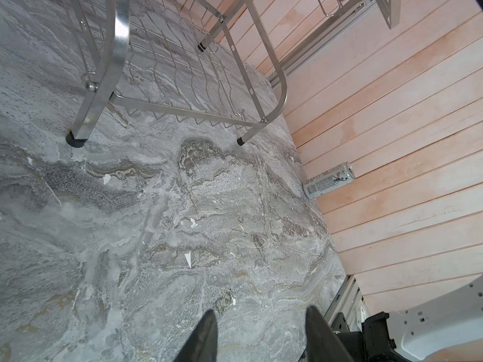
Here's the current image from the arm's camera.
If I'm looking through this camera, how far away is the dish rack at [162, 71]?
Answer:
393 mm
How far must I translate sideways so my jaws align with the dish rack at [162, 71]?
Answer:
168 mm to the left
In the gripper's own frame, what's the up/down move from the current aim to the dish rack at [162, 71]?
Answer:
89 mm up
